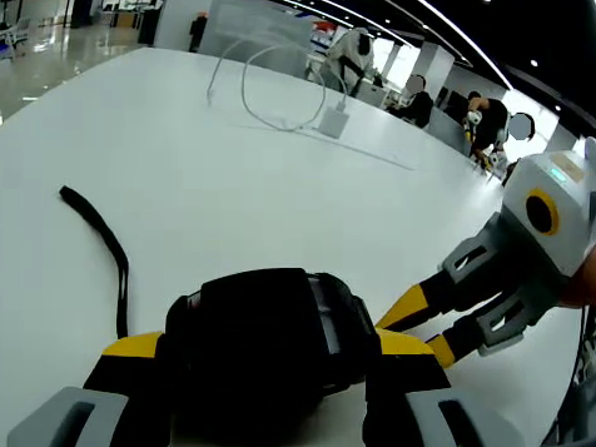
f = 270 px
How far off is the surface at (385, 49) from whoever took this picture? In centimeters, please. ~530.8 cm
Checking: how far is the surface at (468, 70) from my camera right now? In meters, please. ~4.606 m
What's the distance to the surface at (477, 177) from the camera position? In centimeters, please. ~100.1 cm
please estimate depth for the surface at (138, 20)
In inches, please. ~131.9 in
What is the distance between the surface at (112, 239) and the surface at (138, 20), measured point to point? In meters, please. ~5.911 m
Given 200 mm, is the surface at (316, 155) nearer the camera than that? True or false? false
